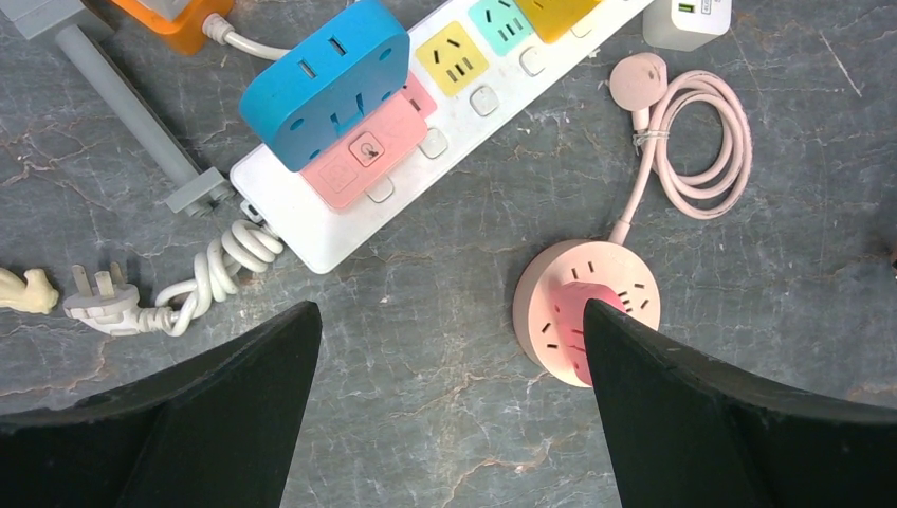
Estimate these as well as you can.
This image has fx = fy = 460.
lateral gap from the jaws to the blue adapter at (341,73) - 0.04 m to the left
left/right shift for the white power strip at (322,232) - 0.07 m to the left
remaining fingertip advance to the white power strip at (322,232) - 0.10 m
